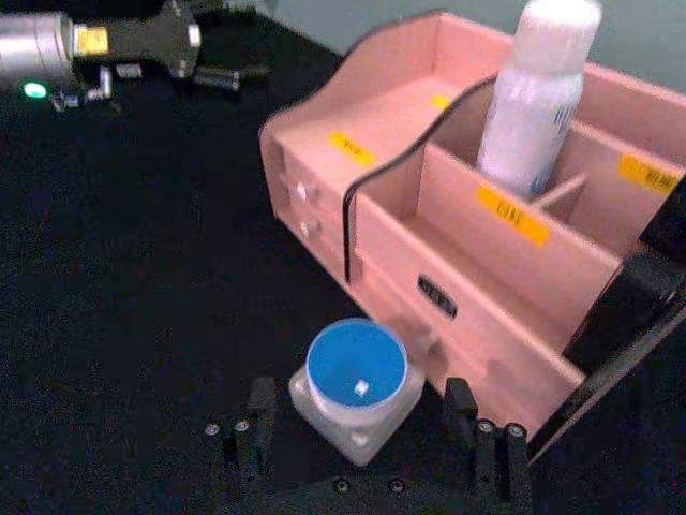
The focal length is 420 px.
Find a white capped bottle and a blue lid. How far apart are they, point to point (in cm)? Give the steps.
White capped bottle: pixel (532, 98), depth ≈ 21.3 cm
Blue lid: pixel (356, 384), depth ≈ 21.6 cm
Offset in the image plane ≈ 17.1 cm
Depth offset = 21.6 - 21.3 = 0.3 cm
Straight-line distance = √(offset in the image plane² + depth offset²) = √(17.1² + 0.3²) = 17.1 cm
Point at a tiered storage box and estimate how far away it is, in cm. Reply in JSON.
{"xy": [399, 128], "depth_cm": 33.3}
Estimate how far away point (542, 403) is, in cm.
19.9
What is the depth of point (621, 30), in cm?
33.7
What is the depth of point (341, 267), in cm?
33.6
